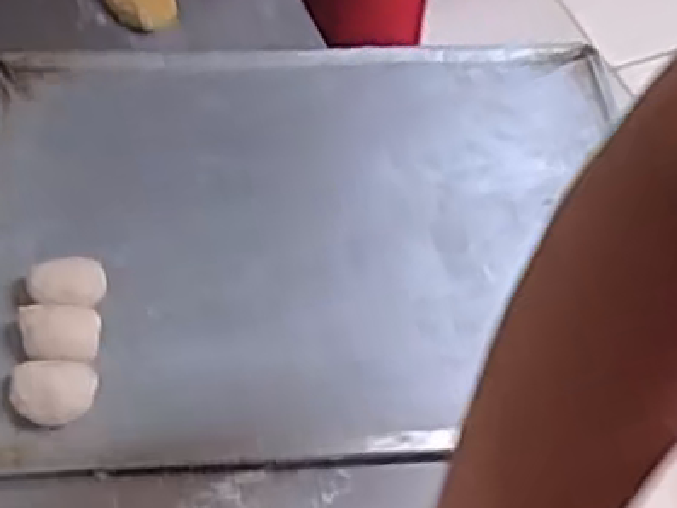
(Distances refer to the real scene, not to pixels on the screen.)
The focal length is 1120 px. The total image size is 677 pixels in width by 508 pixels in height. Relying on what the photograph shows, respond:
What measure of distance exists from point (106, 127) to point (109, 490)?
0.923 feet

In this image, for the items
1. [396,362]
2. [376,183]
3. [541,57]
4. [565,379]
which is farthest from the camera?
[541,57]

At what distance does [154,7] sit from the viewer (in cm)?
84.0

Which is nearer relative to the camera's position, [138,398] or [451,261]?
[138,398]

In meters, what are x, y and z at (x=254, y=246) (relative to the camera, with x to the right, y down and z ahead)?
(-0.056, -0.005, 0.746)

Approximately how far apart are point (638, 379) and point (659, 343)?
1.5 centimetres

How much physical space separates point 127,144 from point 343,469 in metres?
0.289

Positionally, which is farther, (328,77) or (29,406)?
(328,77)

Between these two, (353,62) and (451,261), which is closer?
(451,261)

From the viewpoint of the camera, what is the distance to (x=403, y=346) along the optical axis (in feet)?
2.315

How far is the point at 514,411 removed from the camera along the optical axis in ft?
1.398

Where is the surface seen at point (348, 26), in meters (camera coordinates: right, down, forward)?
(0.011, -0.249, 1.222)

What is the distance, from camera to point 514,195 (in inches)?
30.14

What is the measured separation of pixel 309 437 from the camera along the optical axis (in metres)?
0.665

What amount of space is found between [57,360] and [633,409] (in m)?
0.368

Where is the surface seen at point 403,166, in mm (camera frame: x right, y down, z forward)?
(44, -61, 778)

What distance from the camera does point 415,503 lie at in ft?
2.151

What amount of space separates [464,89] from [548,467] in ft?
1.453

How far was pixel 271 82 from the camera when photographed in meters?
0.829

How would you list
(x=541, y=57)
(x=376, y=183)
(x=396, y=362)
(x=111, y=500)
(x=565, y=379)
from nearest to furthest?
1. (x=565, y=379)
2. (x=111, y=500)
3. (x=396, y=362)
4. (x=376, y=183)
5. (x=541, y=57)

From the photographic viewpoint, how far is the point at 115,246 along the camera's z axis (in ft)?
2.394

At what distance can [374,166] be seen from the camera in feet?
2.547

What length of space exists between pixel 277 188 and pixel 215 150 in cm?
5.5
